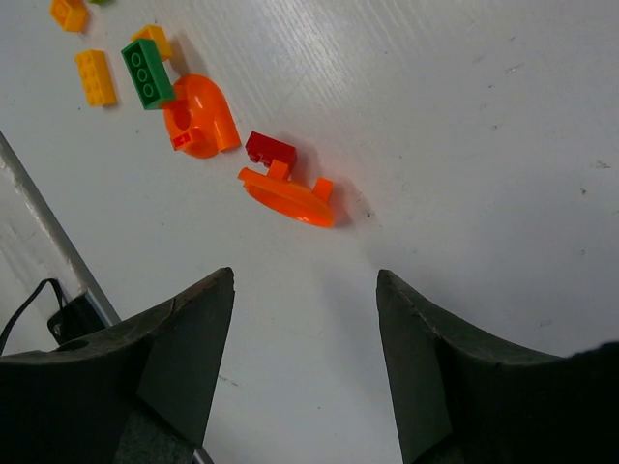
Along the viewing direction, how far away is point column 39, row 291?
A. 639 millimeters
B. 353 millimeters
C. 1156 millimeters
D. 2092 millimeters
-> B
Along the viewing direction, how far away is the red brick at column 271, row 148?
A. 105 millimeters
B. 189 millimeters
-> B
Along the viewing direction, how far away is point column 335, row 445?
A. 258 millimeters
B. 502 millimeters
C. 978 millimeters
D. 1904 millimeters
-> A
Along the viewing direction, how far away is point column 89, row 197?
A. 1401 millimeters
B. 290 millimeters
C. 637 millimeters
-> B
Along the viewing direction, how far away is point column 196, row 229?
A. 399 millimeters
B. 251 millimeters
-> B
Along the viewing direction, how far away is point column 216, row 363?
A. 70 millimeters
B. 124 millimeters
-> B
